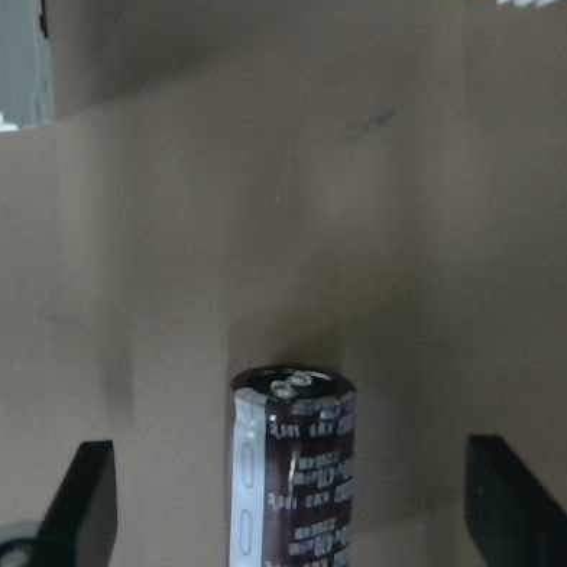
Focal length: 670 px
Query: Do the fingers need to come up or go down in the wrist cam's view to aim at the capacitor at [292, 411]?
Result: Up, in its own frame.
